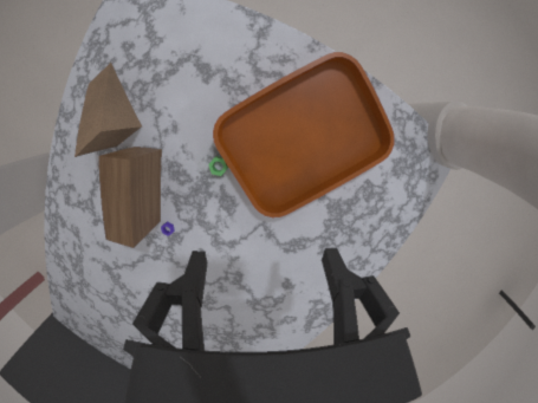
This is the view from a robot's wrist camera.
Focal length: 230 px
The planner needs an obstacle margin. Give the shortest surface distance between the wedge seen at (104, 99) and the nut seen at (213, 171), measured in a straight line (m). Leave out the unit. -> 0.099
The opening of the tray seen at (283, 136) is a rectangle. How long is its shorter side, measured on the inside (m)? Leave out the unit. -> 0.115
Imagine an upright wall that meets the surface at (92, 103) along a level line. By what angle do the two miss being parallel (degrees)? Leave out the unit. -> 53
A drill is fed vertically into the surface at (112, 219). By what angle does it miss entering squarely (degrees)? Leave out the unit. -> 0
